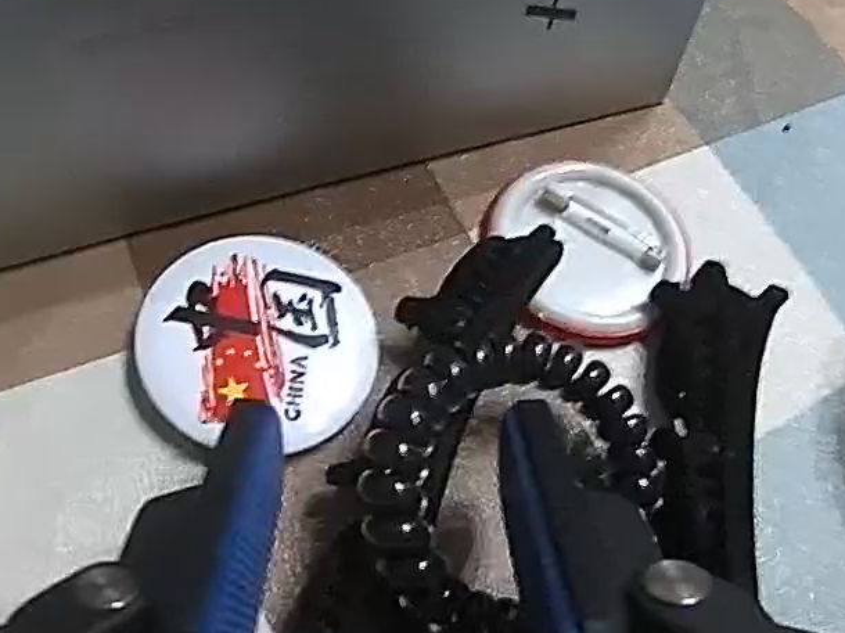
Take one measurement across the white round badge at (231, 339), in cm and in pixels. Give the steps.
True span ≈ 4.3 cm
Edge pixels: (135, 330), (379, 354)
Apparent span = sqrt((379 - 135)^2 + (354 - 330)^2) = 245 px
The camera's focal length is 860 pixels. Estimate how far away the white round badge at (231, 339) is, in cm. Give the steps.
Depth = focal length * true span / apparent span = 860 * 4.3 / 245 = 15.1 cm
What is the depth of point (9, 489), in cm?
13.0
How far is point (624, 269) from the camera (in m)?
0.163
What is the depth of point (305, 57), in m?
0.142
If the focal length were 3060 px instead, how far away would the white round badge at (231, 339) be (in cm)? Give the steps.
Depth = focal length * true span / apparent span = 3060 * 4.3 / 245 = 53.7 cm
